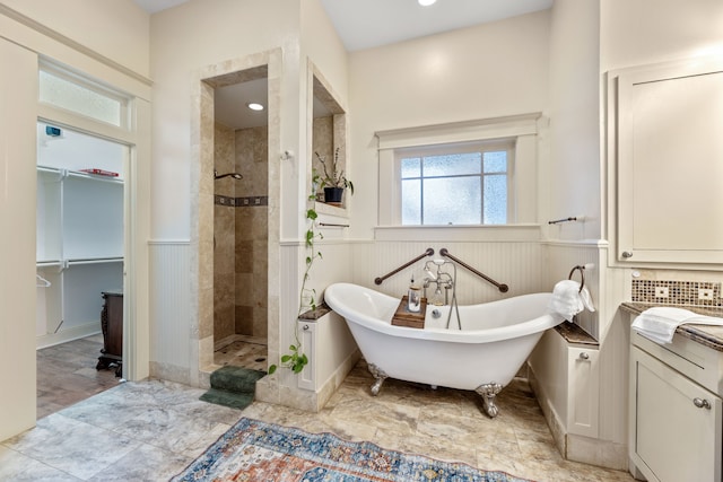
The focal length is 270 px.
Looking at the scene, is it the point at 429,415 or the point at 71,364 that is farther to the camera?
the point at 71,364

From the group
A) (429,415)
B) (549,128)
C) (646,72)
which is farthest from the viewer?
(549,128)

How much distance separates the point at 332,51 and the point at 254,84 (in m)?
0.76

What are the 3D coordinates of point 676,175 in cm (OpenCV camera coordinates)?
(156, -32, 135)

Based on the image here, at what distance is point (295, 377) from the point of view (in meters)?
1.92

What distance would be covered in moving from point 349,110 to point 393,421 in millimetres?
2719

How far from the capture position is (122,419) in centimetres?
178

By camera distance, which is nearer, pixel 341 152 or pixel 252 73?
pixel 252 73

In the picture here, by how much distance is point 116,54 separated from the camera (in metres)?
2.13

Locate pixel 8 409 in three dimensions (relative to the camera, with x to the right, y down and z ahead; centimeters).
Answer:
(-204, 97, 157)

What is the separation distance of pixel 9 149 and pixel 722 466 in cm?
359

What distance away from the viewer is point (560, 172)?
6.53 feet

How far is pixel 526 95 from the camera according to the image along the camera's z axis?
2.30 metres

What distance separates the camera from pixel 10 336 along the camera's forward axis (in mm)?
1586

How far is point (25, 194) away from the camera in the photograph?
1.66 meters

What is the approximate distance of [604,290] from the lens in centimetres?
144

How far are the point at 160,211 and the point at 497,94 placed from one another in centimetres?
307

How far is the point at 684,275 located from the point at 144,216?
3616mm

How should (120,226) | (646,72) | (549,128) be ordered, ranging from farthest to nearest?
(120,226) > (549,128) > (646,72)

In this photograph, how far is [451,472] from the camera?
1.38 metres

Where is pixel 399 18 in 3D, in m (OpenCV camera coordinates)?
(0.32, -1.90, 2.32)

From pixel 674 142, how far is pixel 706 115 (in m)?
0.17

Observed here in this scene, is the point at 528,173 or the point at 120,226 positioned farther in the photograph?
the point at 120,226
